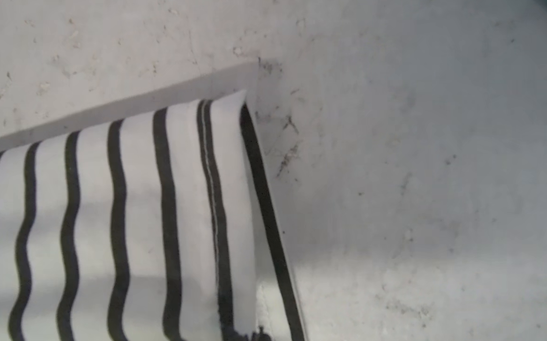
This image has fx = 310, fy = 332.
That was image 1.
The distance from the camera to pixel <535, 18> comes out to 11.7 centimeters.
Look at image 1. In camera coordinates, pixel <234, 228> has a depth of 11.2 centimeters.
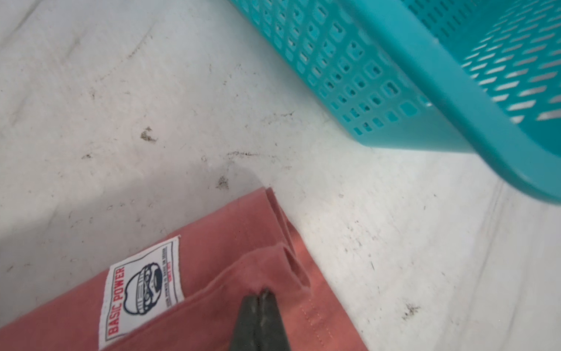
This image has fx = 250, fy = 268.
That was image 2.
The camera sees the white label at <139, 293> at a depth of 11.1 centimeters.
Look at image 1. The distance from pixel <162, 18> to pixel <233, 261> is 9.4 centimeters.
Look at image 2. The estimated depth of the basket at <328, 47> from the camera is 12.6 centimeters.
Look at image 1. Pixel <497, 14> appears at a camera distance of 11.7 centimeters.
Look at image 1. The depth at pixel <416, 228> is 12.5 centimeters.
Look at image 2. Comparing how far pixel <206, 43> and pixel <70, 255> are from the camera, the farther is pixel <206, 43>.
